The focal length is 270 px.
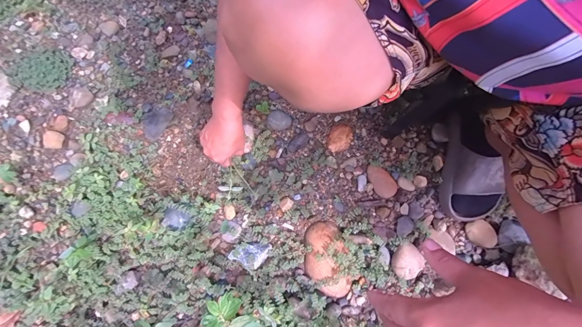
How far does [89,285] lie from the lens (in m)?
0.504

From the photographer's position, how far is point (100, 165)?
56.0 cm

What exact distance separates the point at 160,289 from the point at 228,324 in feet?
0.869

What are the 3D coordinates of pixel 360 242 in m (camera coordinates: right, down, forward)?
(0.130, 0.148, 0.510)

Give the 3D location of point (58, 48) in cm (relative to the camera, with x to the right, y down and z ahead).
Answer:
(-55.1, -27.2, 64.8)

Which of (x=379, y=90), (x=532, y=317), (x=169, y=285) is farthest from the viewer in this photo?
(x=169, y=285)

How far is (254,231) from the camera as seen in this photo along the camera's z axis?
53.1 cm

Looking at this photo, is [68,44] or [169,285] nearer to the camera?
[169,285]

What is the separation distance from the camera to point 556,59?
170 millimetres

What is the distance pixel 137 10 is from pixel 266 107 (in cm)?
43.5

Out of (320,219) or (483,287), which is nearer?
(483,287)

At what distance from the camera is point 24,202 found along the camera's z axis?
1.828ft

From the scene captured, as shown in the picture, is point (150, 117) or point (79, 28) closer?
point (150, 117)

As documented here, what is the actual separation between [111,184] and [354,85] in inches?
21.13

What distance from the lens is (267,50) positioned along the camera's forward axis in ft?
0.673

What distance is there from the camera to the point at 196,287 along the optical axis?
50.9 centimetres

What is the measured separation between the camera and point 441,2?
188mm

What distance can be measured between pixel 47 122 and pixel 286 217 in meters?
0.561

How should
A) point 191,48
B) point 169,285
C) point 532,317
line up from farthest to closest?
point 191,48, point 169,285, point 532,317

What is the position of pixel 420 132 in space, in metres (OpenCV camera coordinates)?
(0.272, -0.066, 0.571)

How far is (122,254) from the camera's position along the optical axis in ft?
1.743

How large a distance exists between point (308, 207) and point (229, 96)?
0.865ft

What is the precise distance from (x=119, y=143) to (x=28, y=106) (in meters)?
0.230
